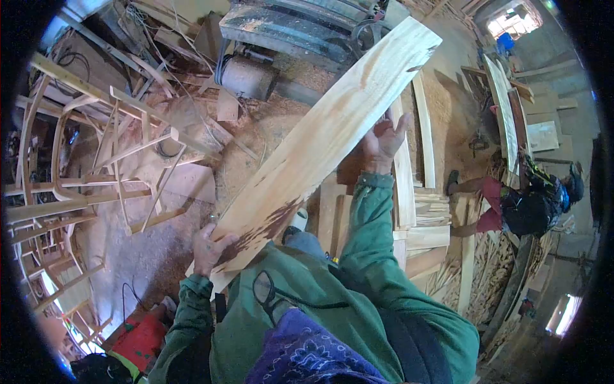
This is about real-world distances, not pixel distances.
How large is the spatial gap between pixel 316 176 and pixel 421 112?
152.7 cm

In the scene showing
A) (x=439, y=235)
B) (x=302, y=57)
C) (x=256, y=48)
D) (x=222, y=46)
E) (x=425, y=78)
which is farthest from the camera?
(x=425, y=78)

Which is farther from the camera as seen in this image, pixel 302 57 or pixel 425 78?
pixel 425 78

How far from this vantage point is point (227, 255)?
453 mm

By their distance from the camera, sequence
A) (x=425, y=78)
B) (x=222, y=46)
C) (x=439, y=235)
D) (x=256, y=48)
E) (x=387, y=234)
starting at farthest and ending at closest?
(x=425, y=78)
(x=439, y=235)
(x=256, y=48)
(x=222, y=46)
(x=387, y=234)

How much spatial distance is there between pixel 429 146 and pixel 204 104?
1783 millimetres

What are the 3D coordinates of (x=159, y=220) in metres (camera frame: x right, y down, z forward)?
(-0.803, 0.199, 0.860)

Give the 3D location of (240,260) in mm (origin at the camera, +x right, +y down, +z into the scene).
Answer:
(-161, 192, 451)

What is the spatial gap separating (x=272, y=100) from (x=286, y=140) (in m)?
0.995

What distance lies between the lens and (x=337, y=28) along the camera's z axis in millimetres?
602

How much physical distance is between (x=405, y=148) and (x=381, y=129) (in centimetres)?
74.5

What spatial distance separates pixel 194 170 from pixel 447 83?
7.945 ft

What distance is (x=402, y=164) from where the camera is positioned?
1025 millimetres

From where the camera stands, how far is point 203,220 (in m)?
1.183

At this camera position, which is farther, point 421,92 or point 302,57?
point 421,92

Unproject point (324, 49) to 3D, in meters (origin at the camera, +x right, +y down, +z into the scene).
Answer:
(0.075, -0.496, 0.601)

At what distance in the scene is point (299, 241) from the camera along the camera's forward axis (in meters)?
0.781

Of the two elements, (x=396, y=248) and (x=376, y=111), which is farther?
(x=396, y=248)

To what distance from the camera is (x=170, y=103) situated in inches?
44.89

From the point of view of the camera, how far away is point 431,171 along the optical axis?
135.3 centimetres

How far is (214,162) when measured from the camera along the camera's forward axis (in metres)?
1.250

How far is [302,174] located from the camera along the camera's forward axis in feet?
1.406

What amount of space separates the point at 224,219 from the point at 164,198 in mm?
1095
